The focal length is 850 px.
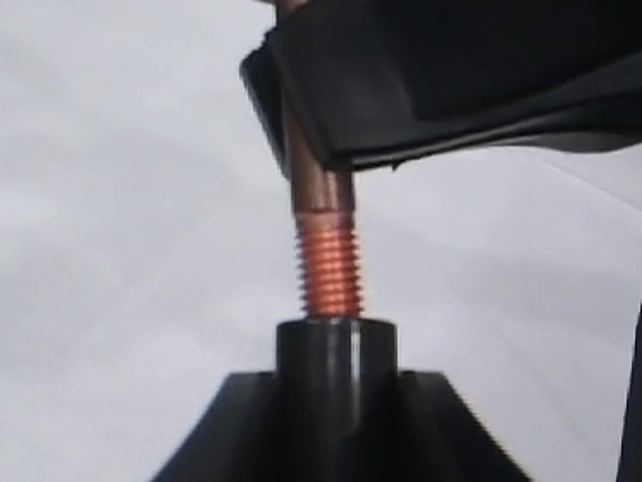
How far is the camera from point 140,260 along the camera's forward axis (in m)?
0.48

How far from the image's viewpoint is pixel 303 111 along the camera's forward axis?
12.2 cm

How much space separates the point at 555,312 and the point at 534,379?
0.226 ft

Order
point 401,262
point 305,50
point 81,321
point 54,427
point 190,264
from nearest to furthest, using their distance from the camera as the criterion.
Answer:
point 305,50
point 54,427
point 81,321
point 190,264
point 401,262

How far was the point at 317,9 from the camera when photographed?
0.396 ft

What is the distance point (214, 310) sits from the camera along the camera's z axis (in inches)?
18.50

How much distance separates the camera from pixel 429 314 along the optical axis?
52.7 cm

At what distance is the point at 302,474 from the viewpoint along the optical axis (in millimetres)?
109

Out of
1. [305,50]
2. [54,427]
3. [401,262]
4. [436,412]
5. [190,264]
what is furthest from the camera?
[401,262]

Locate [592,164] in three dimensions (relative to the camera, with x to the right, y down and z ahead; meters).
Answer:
(0.223, -0.063, 0.696)

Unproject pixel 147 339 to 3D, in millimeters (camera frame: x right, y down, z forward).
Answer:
(-89, 51, 441)

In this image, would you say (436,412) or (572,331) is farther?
(572,331)

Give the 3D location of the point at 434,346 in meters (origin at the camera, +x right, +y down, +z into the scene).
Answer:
(0.068, 0.063, 0.509)

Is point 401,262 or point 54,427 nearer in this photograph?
point 54,427

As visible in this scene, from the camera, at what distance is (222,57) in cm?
64.6

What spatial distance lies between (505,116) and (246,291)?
0.38 meters

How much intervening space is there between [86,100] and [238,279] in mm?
167

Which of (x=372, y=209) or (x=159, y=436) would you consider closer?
(x=159, y=436)

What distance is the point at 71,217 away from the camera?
48.0 cm

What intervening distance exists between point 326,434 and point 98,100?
48.8 centimetres

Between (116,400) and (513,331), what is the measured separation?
258 millimetres

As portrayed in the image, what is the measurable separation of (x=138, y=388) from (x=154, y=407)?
0.01 metres

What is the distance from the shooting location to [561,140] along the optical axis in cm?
13.6
